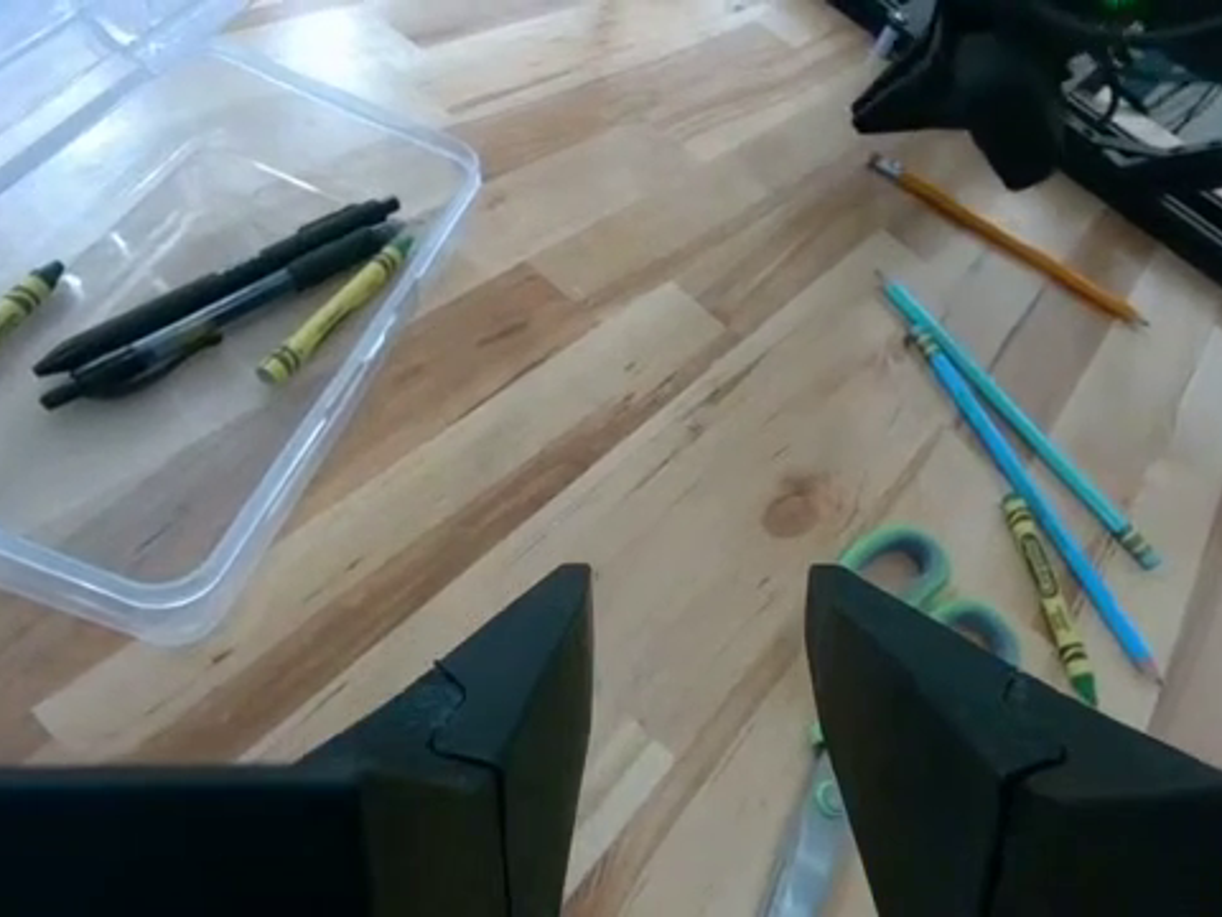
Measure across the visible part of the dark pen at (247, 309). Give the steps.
Real size ≈ 13.6 cm
Opposite edges: (50, 409), (396, 235)
Size in pixels = √((396 - 50)² + (409 - 235)²) = 387 px
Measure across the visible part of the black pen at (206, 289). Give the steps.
Real size ≈ 14.0 cm
Opposite edges: (37, 370), (396, 200)
Size in pixels = √((396 - 37)² + (370 - 200)²) = 397 px
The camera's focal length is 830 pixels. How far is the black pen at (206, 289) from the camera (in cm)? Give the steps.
Depth = focal length × real size / size in pixels = 830 × 14.0 / 397 = 29.3 cm
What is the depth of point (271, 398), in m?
0.275
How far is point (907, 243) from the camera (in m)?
0.453
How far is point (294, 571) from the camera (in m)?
0.245
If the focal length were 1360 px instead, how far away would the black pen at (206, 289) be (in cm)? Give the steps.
Depth = focal length × real size / size in pixels = 1360 × 14.0 / 397 = 48.0 cm
